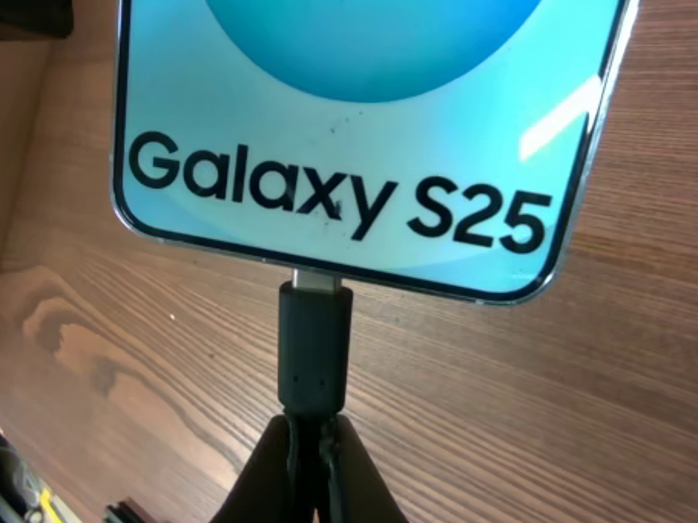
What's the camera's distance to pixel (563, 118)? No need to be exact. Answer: About 6 centimeters.
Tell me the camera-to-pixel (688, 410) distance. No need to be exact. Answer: Maybe 27 centimeters.
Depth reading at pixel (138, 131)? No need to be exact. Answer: I'd say 7 centimeters.
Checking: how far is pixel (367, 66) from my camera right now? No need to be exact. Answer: It's roughly 6 centimeters from the lens.
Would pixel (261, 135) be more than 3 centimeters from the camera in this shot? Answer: Yes.
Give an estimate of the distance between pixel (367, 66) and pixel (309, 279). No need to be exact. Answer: They're about 3 centimeters apart.
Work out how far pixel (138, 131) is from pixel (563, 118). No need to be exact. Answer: About 6 centimeters, straight-line.
